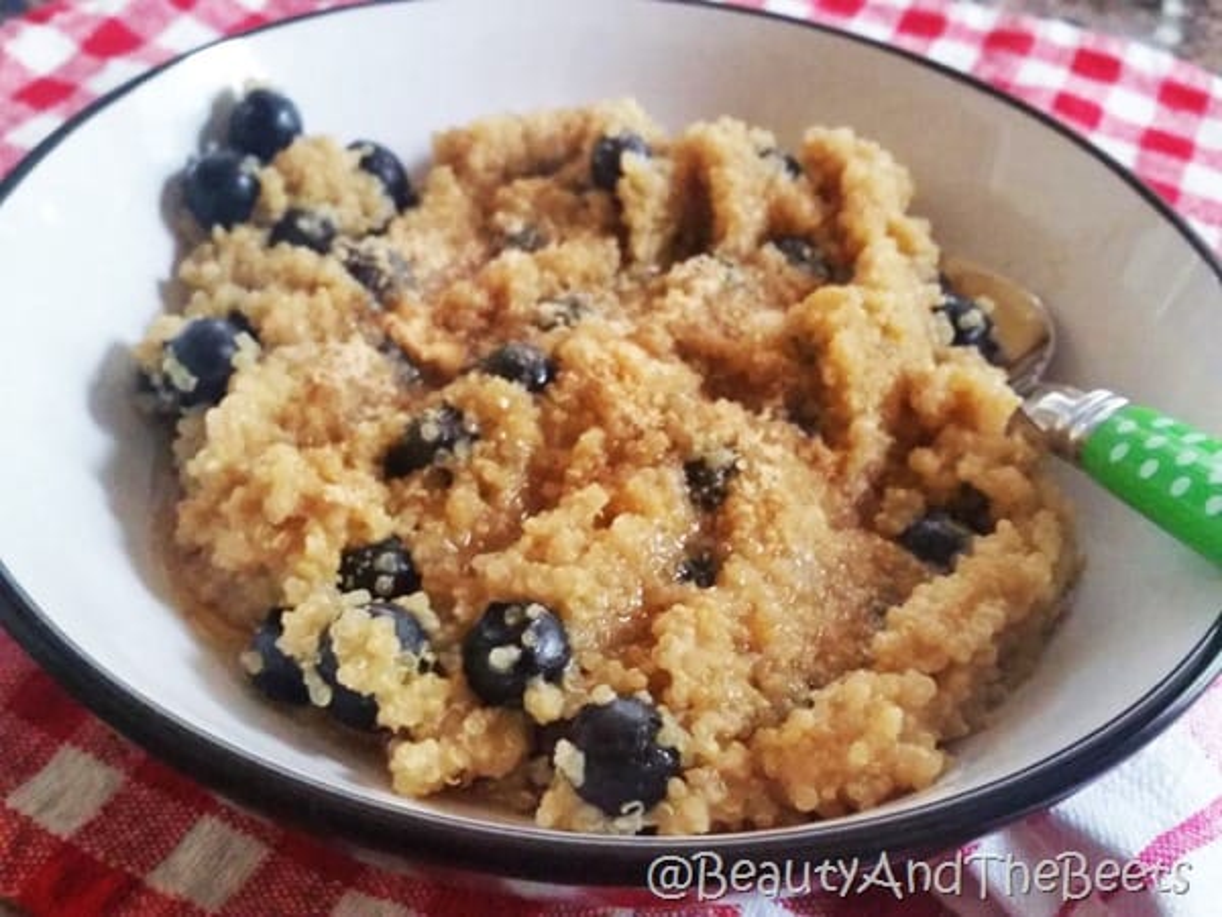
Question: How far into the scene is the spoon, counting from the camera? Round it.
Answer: Approx. 0.32 m

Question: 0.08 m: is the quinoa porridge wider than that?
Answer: Yes

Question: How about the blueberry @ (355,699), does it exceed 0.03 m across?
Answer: No

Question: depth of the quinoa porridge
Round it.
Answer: Approx. 0.33 m

